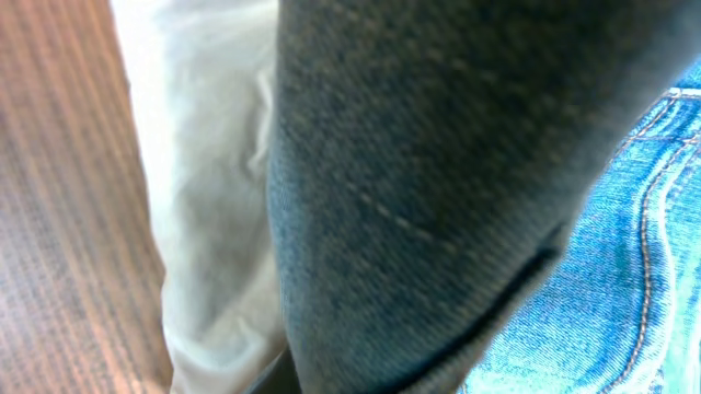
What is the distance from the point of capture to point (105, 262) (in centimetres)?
16.5

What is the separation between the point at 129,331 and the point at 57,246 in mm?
51

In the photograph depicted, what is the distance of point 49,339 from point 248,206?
10.6 cm

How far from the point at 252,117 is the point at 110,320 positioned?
0.118 m

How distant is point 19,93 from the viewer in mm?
149

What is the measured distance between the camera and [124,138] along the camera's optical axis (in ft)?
0.538

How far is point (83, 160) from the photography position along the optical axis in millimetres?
159

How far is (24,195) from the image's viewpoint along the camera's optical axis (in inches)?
6.00

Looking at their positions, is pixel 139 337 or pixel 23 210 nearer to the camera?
pixel 23 210

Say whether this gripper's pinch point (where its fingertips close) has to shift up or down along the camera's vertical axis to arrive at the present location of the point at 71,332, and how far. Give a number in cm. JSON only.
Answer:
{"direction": "down", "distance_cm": 2.8}

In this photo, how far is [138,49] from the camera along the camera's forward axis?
0.161 m

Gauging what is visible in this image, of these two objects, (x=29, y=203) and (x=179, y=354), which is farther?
(x=179, y=354)

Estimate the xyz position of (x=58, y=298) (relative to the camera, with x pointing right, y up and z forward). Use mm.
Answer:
(-133, -46, 160)

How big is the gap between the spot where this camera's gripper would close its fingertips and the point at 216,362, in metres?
0.121

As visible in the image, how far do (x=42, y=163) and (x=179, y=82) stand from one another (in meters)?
0.068

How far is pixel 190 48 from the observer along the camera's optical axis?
16.6cm

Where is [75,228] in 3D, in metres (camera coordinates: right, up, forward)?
(-0.126, -0.014, 0.160)

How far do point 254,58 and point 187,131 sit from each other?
0.047 metres

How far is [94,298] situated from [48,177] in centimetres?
5.8

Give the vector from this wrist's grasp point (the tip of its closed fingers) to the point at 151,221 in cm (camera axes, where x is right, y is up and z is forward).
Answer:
(-9.4, 2.3, 7.2)

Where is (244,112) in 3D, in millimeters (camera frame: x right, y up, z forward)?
(-52, 41, 171)

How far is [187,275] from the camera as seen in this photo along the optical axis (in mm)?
171

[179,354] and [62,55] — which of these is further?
[179,354]

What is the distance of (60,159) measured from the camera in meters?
0.156
